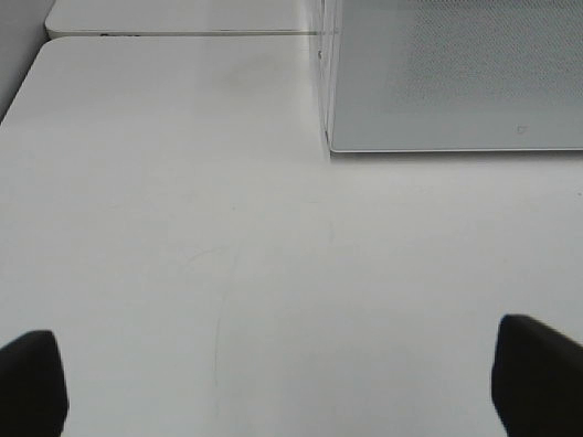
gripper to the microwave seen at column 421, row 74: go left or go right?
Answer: right
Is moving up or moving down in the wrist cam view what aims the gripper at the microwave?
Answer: up
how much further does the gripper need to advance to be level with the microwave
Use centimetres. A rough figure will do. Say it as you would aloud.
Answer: thirty-nine centimetres
